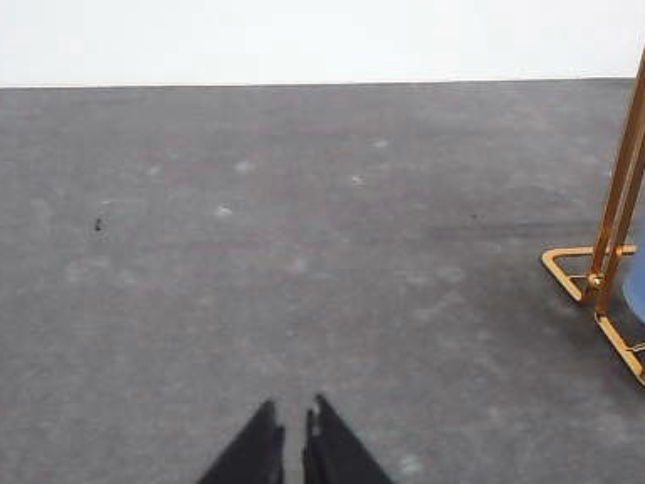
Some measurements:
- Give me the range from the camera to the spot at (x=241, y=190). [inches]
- 20.5 in.
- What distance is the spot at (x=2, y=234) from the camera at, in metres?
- 0.454 m.
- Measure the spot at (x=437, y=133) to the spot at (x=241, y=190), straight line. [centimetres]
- 19.0 cm.
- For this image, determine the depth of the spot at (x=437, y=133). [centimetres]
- 62.4 cm.
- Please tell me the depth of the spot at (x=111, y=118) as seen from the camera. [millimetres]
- 639 mm.
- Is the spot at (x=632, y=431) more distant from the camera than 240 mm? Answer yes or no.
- Yes.
